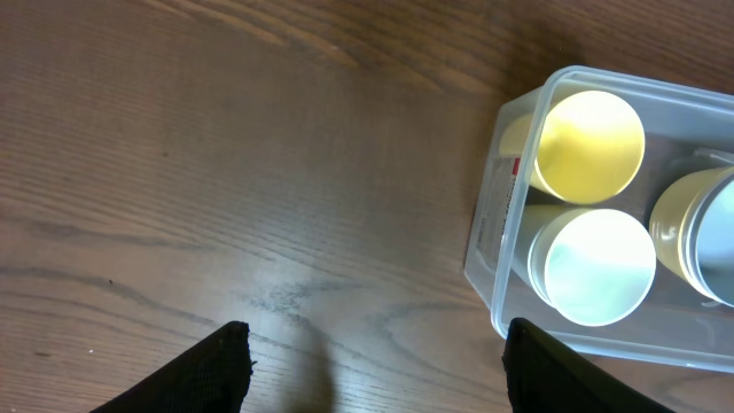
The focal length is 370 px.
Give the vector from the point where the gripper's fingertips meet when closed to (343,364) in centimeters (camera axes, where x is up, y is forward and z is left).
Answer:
(-11.4, 25.4, 2.4)

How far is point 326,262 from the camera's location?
13.16 inches

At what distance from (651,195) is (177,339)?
18.08 inches

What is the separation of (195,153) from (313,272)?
0.470ft

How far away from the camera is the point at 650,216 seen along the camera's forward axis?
34.8 centimetres

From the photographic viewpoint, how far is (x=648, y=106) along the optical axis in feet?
0.873

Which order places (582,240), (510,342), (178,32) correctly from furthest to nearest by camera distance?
(178,32) → (582,240) → (510,342)

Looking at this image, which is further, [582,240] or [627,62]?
[627,62]

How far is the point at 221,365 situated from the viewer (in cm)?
7.9

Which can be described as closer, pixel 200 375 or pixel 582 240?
pixel 200 375

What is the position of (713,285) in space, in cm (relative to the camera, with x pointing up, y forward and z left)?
(-6.7, 31.6, -29.4)

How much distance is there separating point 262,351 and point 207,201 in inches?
5.72

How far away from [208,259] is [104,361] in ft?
0.439

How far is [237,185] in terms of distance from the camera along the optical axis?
0.318 m

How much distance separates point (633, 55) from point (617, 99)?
5.18 inches

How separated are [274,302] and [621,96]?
315mm

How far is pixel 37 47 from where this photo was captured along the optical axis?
11.40 inches

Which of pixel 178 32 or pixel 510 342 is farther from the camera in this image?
pixel 178 32

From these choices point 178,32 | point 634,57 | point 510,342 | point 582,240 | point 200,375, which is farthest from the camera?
point 634,57

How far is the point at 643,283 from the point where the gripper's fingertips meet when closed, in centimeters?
23.3

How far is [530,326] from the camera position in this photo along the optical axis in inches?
3.38

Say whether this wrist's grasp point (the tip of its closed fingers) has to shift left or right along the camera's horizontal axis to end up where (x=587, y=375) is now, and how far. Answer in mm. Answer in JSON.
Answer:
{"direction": "right", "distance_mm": 39}

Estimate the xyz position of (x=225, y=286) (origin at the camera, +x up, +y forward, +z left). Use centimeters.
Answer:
(-7.0, 32.9, 12.8)

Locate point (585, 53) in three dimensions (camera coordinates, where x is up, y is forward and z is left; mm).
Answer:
(136, 326, -190)

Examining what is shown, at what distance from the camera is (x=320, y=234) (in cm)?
33.0

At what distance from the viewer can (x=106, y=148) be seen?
0.999ft

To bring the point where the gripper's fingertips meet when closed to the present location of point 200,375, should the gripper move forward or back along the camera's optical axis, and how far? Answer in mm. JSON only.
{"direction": "back", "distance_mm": 24}
